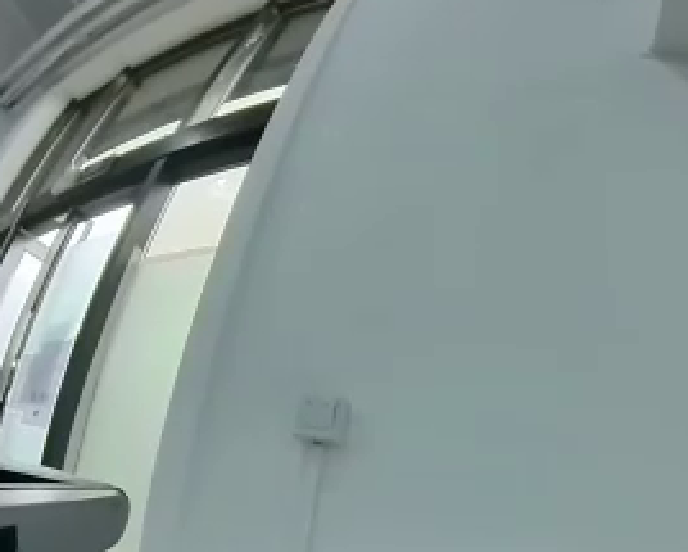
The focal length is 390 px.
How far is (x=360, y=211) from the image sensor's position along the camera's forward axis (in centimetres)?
91.3

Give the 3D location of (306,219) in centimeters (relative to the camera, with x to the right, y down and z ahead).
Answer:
(-8.9, -13.5, 96.2)

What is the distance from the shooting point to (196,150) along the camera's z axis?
194.3 centimetres

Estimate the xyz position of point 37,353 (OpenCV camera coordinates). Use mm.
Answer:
(-1609, 294, 1772)

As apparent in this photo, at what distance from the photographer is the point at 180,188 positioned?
2.015m

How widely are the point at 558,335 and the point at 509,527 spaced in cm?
33.4

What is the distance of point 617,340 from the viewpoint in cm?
55.7

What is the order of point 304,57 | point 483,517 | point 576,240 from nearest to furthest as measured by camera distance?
point 483,517
point 576,240
point 304,57

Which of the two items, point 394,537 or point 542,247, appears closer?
point 394,537

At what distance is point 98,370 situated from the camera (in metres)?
1.523

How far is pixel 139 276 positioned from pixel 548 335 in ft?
5.593

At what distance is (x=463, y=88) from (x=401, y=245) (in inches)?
22.19

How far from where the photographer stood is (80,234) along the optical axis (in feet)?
7.307

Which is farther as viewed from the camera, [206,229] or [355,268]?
[206,229]

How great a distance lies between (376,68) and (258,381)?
1061mm

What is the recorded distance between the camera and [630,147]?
774mm

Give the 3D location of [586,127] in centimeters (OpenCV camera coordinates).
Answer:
(55.7, -38.9, 84.7)

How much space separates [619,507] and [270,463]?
0.602 m

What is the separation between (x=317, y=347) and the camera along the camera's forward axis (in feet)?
2.470

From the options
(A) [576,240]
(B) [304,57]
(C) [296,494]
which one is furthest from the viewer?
(B) [304,57]

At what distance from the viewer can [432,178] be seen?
89.8 centimetres

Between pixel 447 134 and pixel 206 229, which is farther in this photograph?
pixel 206 229

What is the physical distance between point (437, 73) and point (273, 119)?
51.2 cm
